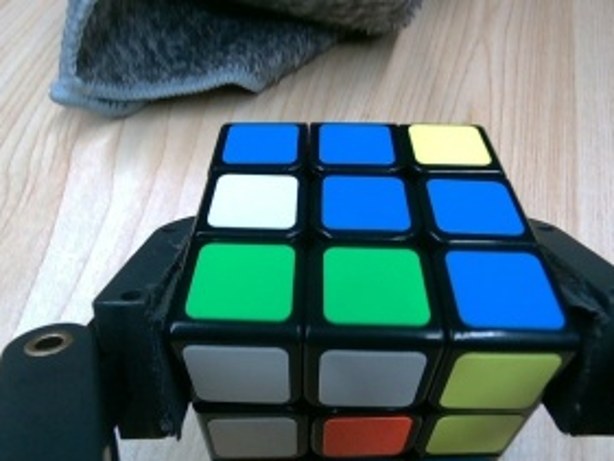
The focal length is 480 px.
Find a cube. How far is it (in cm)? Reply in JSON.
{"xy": [363, 285], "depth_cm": 7.3}
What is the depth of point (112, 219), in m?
0.153
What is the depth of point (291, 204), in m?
0.084
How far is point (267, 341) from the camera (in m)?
0.068
